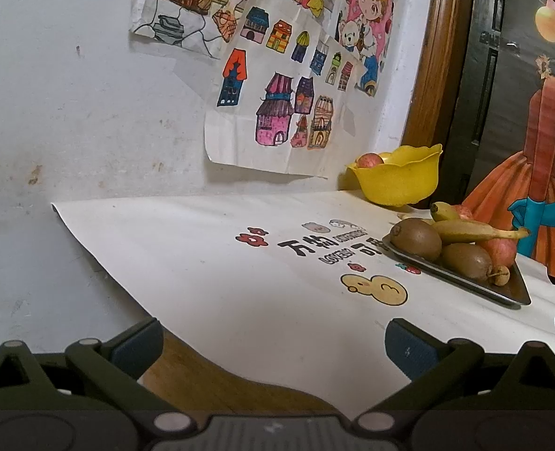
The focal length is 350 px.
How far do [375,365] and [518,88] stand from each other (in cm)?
107.8

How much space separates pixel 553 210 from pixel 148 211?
115.0 centimetres

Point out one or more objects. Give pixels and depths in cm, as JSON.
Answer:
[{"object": "small brown round fruit", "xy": [500, 275], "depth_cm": 37.6}, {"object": "banana", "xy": [476, 231], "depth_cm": 35.6}, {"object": "red apple", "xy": [501, 251], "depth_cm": 41.1}, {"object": "white printed sheet", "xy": [225, 268], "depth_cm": 26.5}, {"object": "yellow bowl", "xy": [401, 181], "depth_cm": 64.3}]

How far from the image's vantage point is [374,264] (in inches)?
14.07

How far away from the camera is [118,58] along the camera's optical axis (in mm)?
286

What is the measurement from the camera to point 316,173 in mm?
653

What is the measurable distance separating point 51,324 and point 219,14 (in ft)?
1.33

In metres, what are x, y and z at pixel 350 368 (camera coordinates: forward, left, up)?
(0.182, -0.041, -0.081)

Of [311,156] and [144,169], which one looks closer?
[144,169]

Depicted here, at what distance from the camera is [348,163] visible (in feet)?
2.50

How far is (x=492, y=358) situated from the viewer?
3.23 inches

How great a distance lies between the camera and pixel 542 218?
88.3cm

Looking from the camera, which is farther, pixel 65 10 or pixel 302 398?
pixel 65 10

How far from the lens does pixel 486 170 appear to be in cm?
92.8

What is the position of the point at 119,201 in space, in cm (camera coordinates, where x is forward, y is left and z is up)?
(33.4, 16.4, 2.6)

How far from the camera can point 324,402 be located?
0.15 m

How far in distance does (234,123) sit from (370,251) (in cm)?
24.0

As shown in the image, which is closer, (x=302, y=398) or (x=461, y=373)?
(x=461, y=373)
